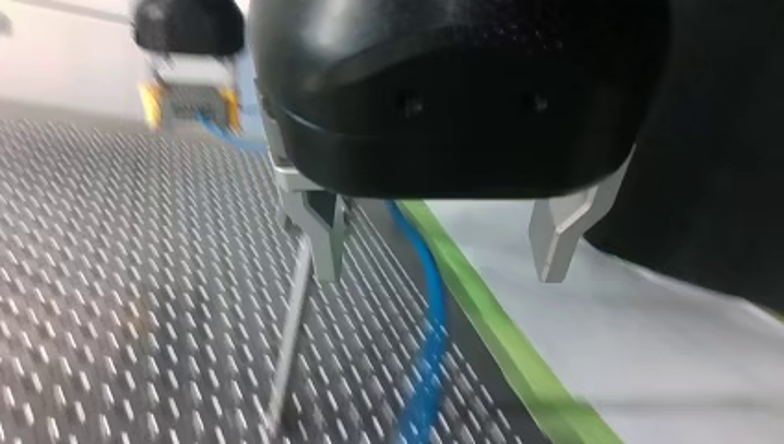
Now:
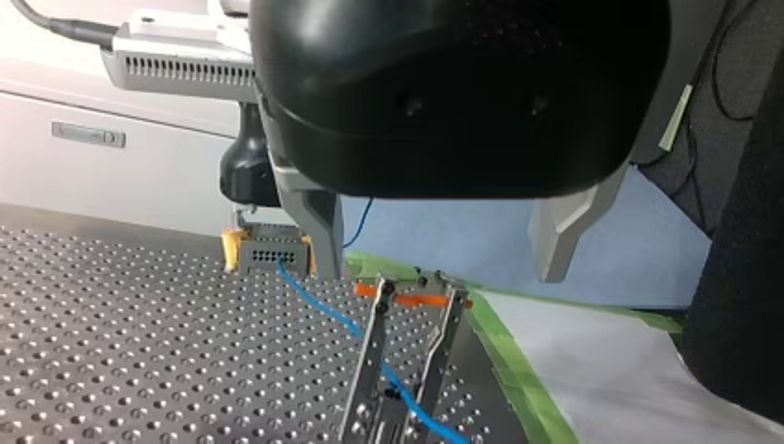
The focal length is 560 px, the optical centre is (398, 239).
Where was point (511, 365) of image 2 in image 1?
[427, 227]
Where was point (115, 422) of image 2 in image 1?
[62, 272]
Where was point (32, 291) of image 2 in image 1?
out of view
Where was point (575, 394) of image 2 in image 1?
[483, 248]
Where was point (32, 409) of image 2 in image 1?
out of view
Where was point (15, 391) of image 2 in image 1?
out of view
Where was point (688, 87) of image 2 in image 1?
out of view
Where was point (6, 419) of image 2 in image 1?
out of view
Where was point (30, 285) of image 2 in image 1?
out of view
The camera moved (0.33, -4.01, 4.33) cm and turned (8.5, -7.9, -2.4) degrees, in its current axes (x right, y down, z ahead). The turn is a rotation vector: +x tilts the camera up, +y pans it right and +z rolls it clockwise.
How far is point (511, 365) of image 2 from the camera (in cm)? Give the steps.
Same point in image 1: (427, 227)
Lens distortion: small
Corrected for the turn = (427, 227) rotated by (-8.5, 7.9, 2.4) degrees = (505, 314)
Shift in y = 314 - 365 = -51 px
Pixels from centre = 314 - 239 = 75 px
Depth = (focal length × move down - pixels from centre × move ahead) / shift = (560 × (-4.01) - 75 × 4.33) / (-51) = (-2245.6 - 324.75) / (-51) = -2570.35 / (-51) = 50.4 cm
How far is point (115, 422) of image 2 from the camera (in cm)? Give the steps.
Same point in image 1: (62, 272)
Lens distortion: small
Corrected for the turn = (62, 272) rotated by (-8.5, 7.9, 2.4) degrees = (152, 340)
Shift in y = 340 - 422 = -82 px
Pixels from centre = 340 - 239 = 101 px
Depth = (focal length × move down - pixels from centre × move ahead) / shift = (560 × (-4.01) - 101 × 4.33) / (-82) = (-2245.6 - 437.33) / (-82) = -2682.93 / (-82) = 32.7 cm
